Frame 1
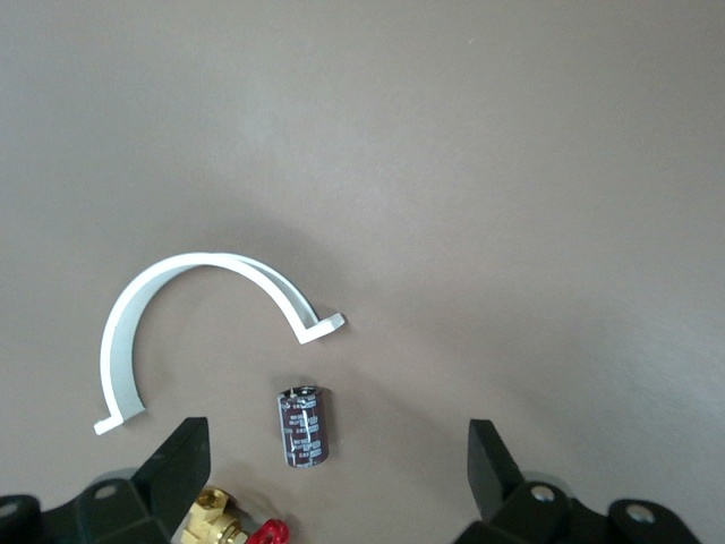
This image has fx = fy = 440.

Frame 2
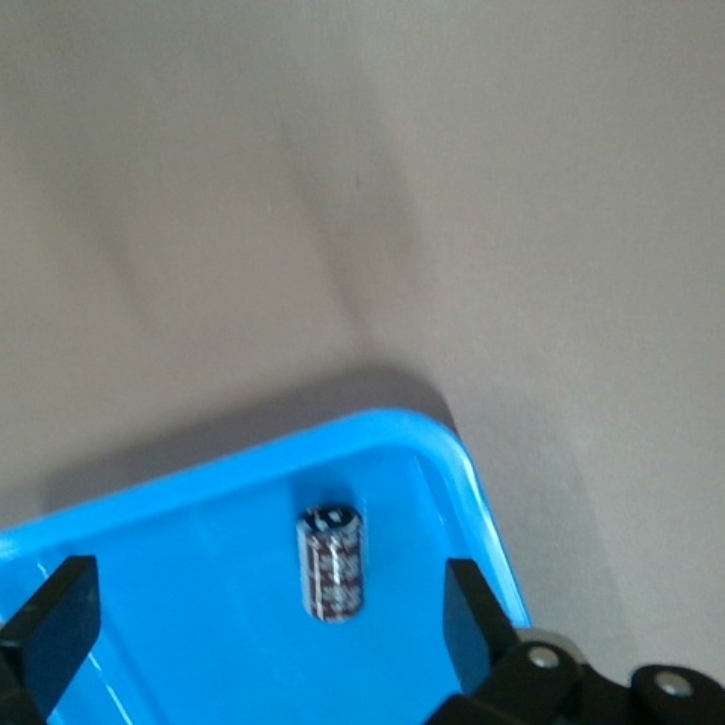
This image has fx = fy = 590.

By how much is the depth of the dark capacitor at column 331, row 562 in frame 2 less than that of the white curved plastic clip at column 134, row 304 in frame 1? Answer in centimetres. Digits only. 5.1
